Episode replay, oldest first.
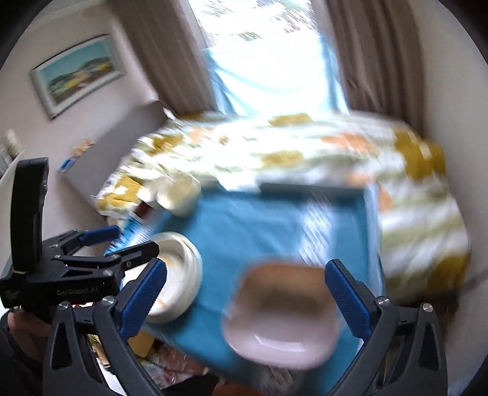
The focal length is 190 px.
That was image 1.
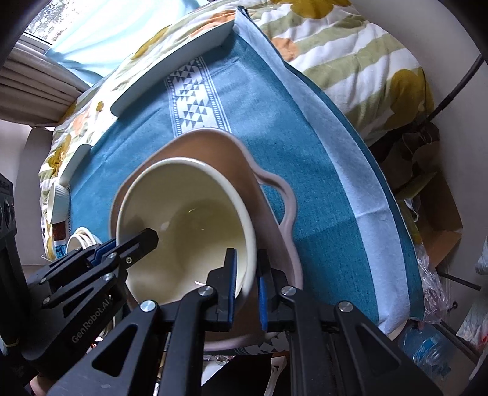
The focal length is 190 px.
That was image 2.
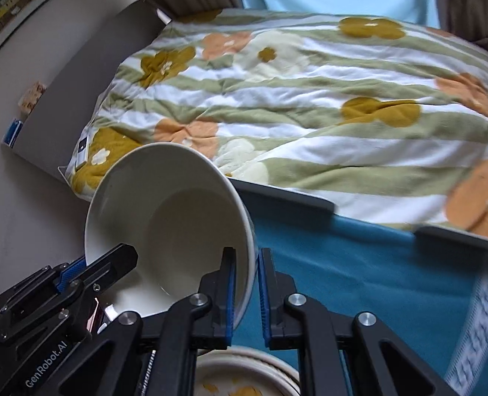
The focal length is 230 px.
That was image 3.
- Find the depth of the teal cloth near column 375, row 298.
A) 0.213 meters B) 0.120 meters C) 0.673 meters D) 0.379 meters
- A
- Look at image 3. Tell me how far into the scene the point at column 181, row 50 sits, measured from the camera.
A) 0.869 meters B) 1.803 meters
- A
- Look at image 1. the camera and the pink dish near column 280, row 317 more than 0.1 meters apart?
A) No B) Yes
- B
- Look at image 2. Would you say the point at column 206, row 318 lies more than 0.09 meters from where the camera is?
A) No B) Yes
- A
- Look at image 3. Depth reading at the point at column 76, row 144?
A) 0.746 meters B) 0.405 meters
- A
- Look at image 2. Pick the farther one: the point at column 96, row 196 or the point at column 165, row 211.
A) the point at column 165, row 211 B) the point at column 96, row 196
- B
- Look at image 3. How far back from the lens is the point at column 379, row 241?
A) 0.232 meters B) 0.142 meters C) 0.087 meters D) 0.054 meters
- A
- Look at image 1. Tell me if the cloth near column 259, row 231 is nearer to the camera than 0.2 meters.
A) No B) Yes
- A
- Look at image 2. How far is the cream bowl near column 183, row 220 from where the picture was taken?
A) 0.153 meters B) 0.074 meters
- A
